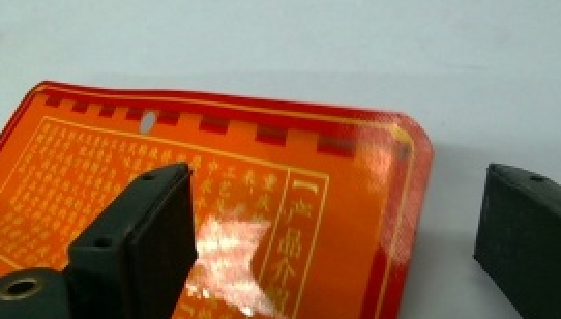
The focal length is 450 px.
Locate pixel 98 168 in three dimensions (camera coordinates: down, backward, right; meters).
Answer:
(0.003, -0.160, -0.064)

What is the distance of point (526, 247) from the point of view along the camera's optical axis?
77 millimetres

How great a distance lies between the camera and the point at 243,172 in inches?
4.95

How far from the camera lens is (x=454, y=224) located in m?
0.112

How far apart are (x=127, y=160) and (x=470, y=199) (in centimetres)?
11.0

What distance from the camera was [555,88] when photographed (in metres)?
0.121

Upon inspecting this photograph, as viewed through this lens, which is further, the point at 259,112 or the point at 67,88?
the point at 67,88

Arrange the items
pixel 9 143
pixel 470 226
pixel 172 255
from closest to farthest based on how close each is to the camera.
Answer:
pixel 172 255 < pixel 470 226 < pixel 9 143

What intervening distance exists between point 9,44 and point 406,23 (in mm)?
248

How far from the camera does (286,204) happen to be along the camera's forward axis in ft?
0.380

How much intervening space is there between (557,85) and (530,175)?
5.1cm

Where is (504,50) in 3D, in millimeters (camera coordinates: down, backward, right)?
(-33, -134, 68)

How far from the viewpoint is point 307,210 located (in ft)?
0.380

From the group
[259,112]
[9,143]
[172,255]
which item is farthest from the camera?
[9,143]

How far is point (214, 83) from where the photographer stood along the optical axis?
18.2cm

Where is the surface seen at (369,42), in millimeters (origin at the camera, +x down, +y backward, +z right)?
(-41, -159, 32)

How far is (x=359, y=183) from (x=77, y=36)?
20.2cm

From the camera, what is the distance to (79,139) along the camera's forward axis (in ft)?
0.565

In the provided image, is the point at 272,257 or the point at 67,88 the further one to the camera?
the point at 67,88

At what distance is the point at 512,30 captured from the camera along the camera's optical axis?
137 mm

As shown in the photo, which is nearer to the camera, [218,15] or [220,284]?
[220,284]

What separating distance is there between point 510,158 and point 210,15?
148mm
